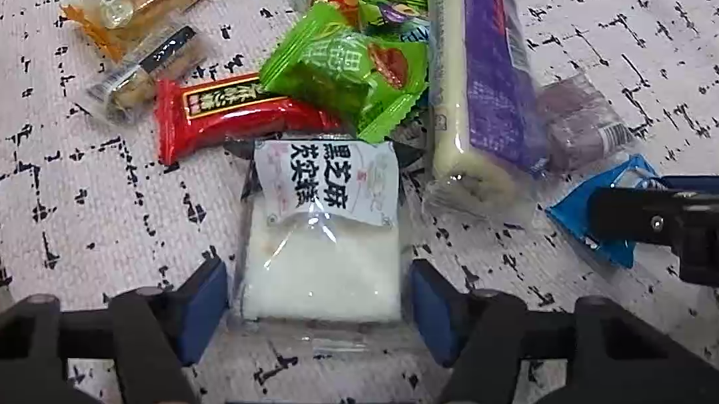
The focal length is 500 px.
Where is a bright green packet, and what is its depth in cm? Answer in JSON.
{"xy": [370, 81], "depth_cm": 16.4}
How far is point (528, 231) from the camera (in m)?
0.178
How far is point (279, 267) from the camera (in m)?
0.134
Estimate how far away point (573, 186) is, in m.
0.186
